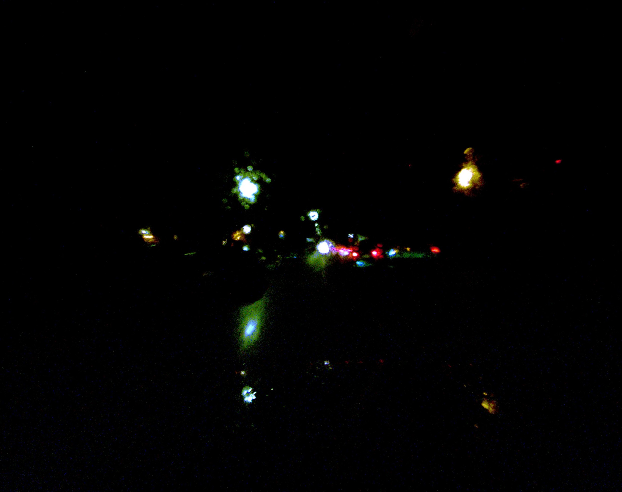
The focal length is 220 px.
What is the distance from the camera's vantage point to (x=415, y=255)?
2205 cm

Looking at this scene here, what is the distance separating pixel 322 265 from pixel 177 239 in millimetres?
54964

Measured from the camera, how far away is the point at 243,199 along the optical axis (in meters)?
58.5

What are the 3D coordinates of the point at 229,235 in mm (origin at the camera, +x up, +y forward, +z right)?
(3447, 57422, -21821)

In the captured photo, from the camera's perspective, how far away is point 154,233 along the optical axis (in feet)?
193

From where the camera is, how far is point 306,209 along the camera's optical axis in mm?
56587

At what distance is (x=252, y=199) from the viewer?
194ft

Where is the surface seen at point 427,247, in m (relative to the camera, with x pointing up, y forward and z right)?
(0.12, 21.90, 11.61)

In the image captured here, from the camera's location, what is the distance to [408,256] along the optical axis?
22227 millimetres

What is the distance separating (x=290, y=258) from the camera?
79.8 feet

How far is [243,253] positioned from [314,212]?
158 ft

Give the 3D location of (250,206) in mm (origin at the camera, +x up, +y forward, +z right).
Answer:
(10719, 56559, -15919)

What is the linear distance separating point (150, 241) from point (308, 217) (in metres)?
43.2

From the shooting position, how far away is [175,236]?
5901 centimetres

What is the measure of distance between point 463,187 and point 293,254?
78.4 feet

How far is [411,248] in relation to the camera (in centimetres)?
2339
